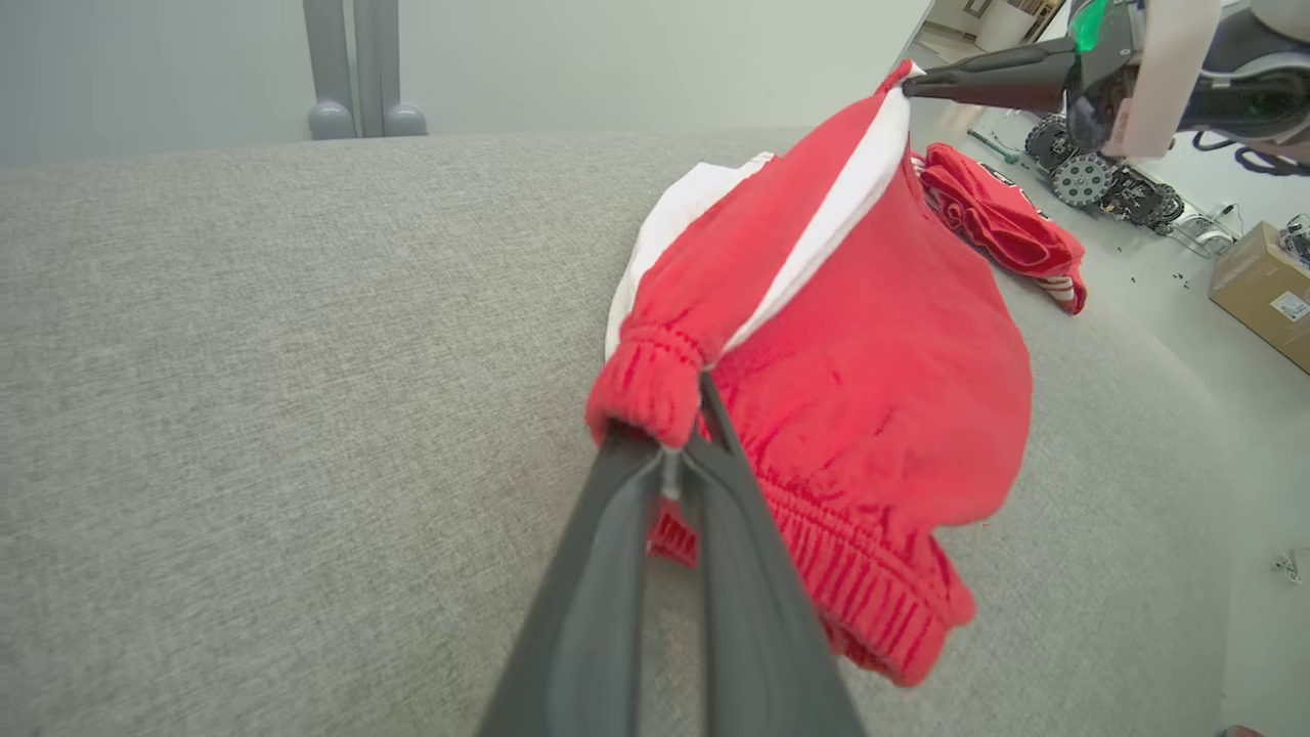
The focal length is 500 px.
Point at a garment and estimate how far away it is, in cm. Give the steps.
Position in the image: (985, 208)
Opposite edges: (921, 162), (1079, 274)
Size in pixels = sqrt((1079 - 921)**2 + (274 - 162)**2) = 194 px
Actual size ~ 15.2 cm
Distance from the camera = focal length * actual size / size in pixels = 500 * 15.2 / 194 = 39.2 cm
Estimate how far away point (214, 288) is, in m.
0.168
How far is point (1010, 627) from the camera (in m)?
0.182
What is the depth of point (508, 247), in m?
0.225
